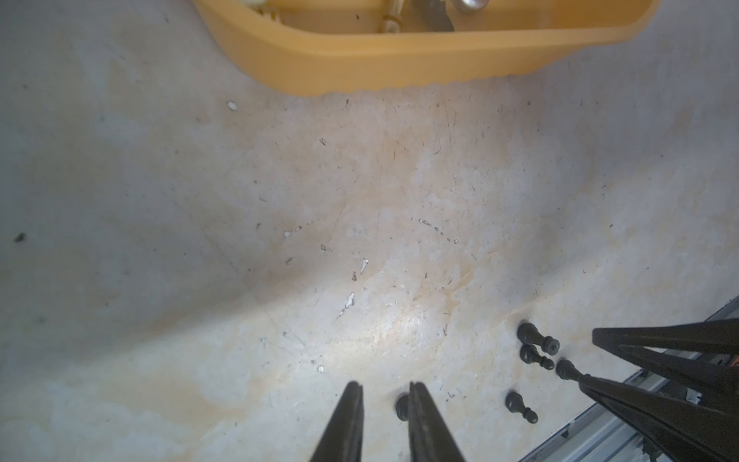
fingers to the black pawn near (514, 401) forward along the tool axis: 0.072 meters.
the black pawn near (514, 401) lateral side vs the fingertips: Right.
